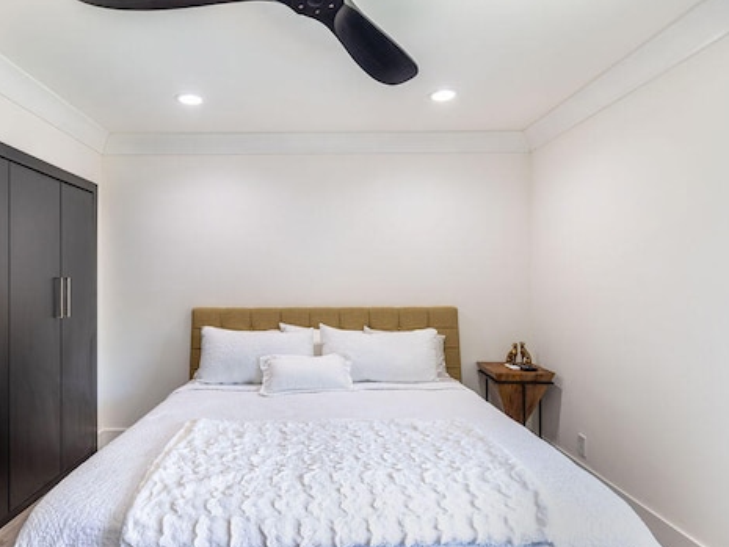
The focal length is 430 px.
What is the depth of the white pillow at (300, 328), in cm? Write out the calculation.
Edge pixels: (280, 321), (319, 351)
Physical size ≈ 35.9 cm
Size in pixels = sqrt((319 - 280)^2 + (351 - 321)^2) = 49 px
Depth = focal length * physical size / size in pixels = 430 * 35.9 / 49 = 315.0 cm
